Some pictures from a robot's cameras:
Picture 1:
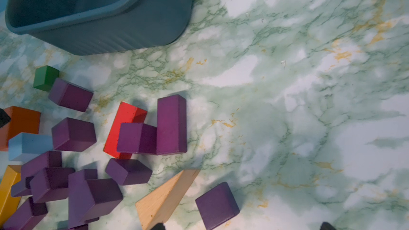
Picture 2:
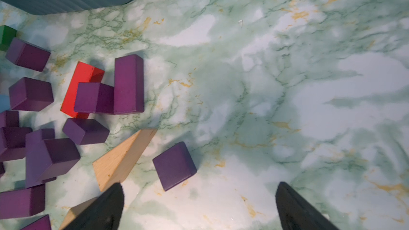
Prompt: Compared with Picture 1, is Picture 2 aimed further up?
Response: no

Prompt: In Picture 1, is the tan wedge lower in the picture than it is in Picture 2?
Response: yes

